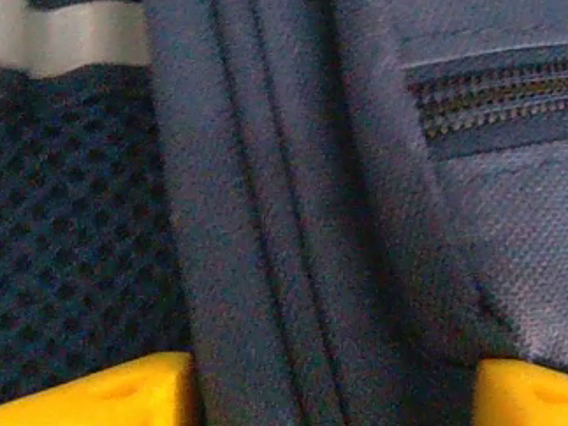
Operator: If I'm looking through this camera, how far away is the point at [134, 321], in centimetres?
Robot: 10.0 cm
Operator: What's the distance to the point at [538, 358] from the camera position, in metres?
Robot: 0.087 m
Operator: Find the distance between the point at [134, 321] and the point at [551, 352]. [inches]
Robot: 2.2 in
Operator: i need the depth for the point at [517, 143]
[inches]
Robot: 3.7 in
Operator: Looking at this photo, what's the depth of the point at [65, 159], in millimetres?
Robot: 100 mm
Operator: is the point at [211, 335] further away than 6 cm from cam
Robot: yep
